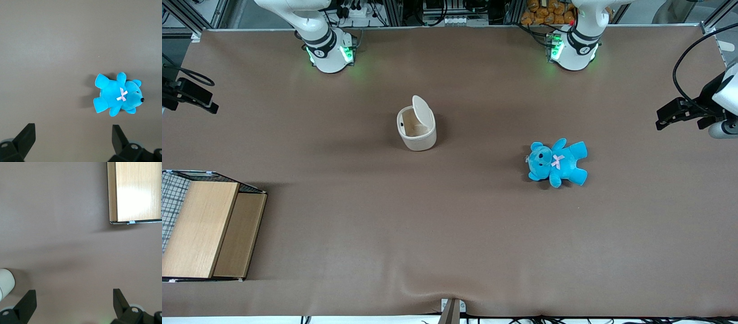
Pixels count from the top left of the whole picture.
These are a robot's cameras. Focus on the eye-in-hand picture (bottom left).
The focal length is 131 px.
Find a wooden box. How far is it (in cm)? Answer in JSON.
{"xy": [140, 192], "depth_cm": 44.6}
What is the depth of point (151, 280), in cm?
66.0
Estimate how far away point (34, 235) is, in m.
0.625
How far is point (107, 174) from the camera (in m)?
0.583
